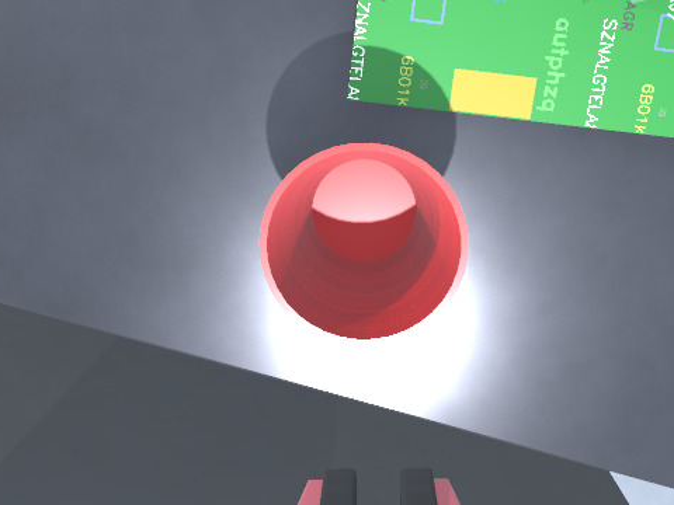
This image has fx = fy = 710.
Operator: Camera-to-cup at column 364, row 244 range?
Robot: 36.8 centimetres
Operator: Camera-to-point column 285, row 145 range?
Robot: 36.1 centimetres
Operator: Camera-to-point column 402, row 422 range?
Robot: 95.3 centimetres
